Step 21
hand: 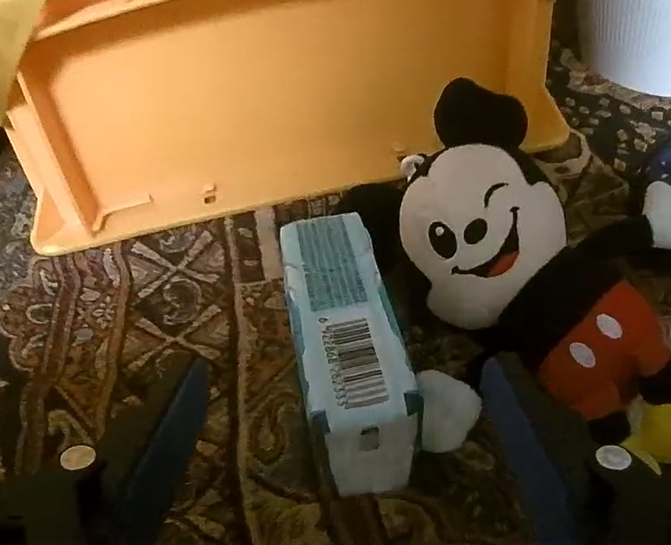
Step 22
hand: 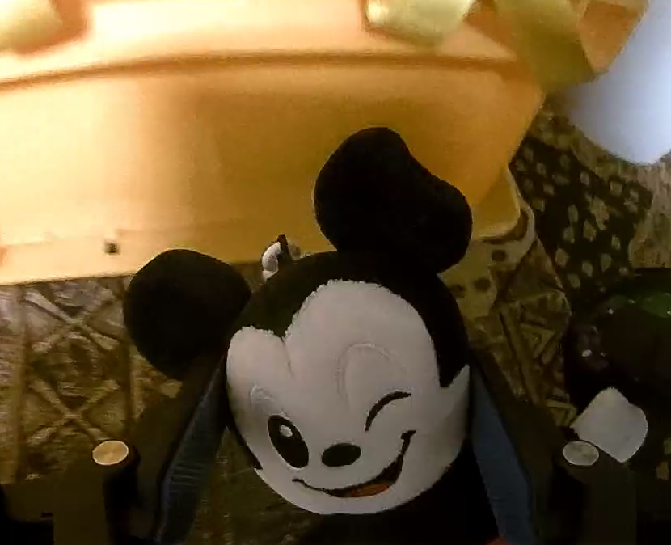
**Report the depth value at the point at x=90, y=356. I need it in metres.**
Roughly 0.183 m

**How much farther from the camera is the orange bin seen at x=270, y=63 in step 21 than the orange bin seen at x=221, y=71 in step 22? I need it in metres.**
0.056 m

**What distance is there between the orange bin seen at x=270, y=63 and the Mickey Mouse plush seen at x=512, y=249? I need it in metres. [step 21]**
Roughly 0.122 m

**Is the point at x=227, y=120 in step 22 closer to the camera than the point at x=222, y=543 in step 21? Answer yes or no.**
No

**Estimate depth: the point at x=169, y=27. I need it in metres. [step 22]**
Roughly 0.114 m

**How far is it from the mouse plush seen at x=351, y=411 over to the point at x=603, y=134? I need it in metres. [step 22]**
Roughly 0.298 m

